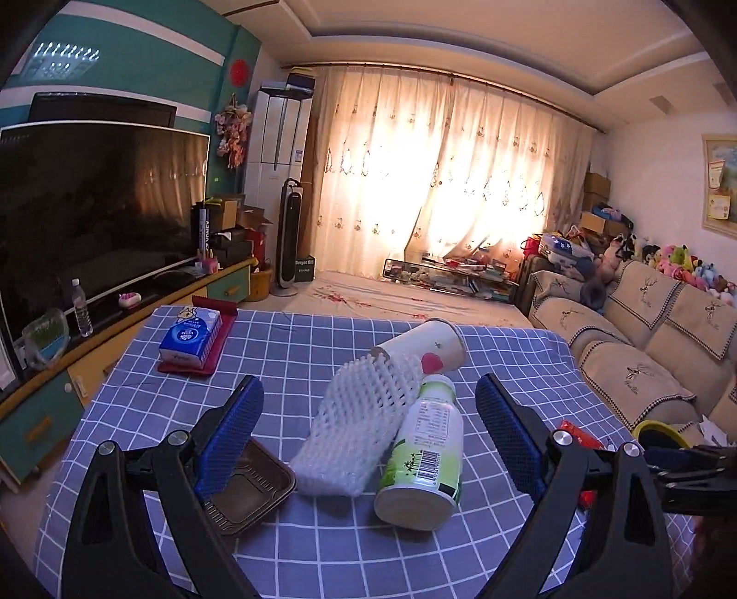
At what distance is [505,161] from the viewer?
7.482 ft

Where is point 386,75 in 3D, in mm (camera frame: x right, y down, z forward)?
(201, -2256, 2131)

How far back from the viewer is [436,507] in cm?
13.0

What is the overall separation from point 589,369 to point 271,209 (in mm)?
2543

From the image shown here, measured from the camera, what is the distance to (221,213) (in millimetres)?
1653

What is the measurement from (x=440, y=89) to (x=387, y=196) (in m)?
1.27

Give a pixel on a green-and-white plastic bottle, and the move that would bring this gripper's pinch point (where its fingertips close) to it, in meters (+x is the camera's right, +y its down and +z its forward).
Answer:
[426, 456], offset (0.038, 0.059, 0.023)

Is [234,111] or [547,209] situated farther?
[547,209]

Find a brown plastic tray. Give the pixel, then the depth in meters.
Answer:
(249,493), 0.153 meters

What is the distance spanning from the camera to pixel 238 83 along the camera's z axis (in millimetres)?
1680

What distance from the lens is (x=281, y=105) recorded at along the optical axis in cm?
192.3

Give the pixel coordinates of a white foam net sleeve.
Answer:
(355, 429)

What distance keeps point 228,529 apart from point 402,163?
9.195 ft

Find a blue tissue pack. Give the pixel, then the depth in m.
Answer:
(191, 337), 0.265 m

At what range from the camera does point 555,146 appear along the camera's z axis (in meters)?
2.08

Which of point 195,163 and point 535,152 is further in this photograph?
point 535,152

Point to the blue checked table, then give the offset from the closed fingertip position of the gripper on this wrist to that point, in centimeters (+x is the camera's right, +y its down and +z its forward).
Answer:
(286, 350), offset (-9.3, 2.0, 19.0)

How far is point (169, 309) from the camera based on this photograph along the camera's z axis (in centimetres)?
33.8

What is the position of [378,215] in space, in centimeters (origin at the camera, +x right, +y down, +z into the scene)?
(12.1, -85.3, 265.9)

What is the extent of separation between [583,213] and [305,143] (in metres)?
2.80

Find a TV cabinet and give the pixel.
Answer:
(46, 383)

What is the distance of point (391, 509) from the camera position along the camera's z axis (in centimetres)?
13.9
